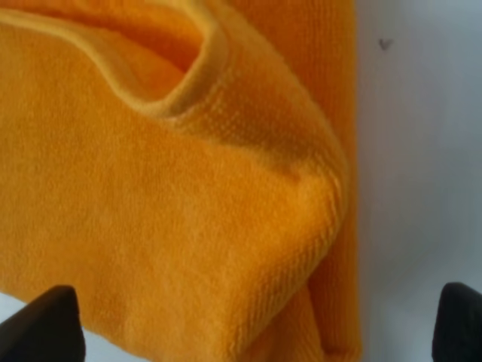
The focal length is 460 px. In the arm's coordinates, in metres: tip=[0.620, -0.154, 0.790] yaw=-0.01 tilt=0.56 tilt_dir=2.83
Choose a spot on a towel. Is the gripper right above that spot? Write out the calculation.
Towel: pixel (178, 173)
Going straight down, the gripper lands at: (274, 276)
Offset right in the picture ≈ -0.047 m
Offset up in the picture ≈ 0.022 m
Picture right, in the arm's axes = (cos(yaw), sin(yaw)) = (cos(-0.01), sin(-0.01)) = (1.000, -0.010)
Picture up, in the arm's axes = (-sin(yaw), cos(yaw)) = (0.010, 1.000)
Move = offset right × picture right + offset up × picture up = -0.047 × (1.000, -0.010) + 0.022 × (0.010, 1.000) = (-0.047, 0.022) m
New position = tip + move = (0.620, -0.154) + (-0.047, 0.022) = (0.573, -0.132) m
Length of the move = √((-0.047)² + 0.022²) = 0.052 m
Lined up (within 0.02 m)? 0.052 ≥ 0.02, so no
